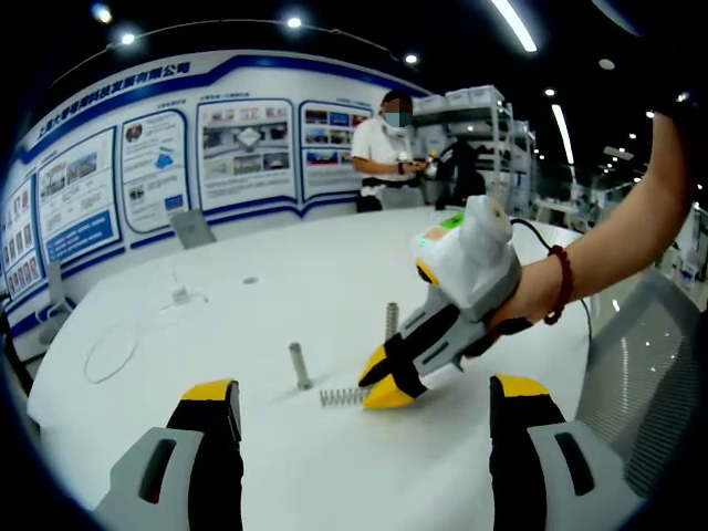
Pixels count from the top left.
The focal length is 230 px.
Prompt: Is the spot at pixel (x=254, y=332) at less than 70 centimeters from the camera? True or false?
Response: True

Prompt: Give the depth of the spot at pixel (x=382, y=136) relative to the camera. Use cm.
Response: Around 142.5 centimeters

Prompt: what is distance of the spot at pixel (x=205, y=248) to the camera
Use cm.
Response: Around 82.9 centimeters

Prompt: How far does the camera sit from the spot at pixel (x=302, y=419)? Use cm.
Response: Around 18.8 centimeters

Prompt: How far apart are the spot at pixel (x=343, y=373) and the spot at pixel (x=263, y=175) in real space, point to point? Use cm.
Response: Around 220.5 centimeters

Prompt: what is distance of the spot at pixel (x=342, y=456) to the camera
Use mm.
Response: Around 152 millimeters

